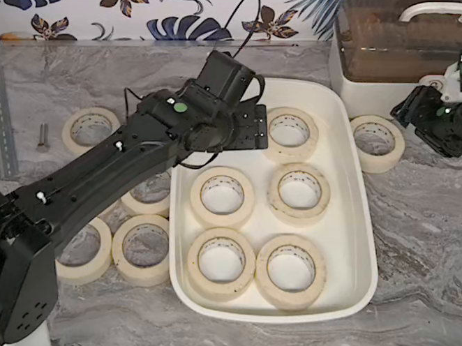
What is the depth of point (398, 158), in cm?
101.6
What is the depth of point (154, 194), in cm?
98.0
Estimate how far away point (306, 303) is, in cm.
84.1
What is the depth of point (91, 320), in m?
0.84
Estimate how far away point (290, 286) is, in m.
0.86
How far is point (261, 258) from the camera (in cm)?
87.1
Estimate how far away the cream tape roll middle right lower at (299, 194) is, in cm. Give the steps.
Real size ≈ 12.0 cm
Endpoints: (277, 216), (321, 171)
Size in pixels = √((321 − 277)² + (216 − 171)²) = 63 px
Focal length ≈ 520 px
Depth = focal length × real size ÷ size in pixels = 520 × 12.0 ÷ 63 = 99.0 cm
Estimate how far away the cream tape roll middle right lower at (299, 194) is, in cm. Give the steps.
Real size ≈ 11.1 cm
Endpoints: (277, 172), (321, 216)
Size in pixels = √((321 − 277)² + (216 − 172)²) = 62 px
Depth = focal length × real size ÷ size in pixels = 520 × 11.1 ÷ 62 = 93.1 cm
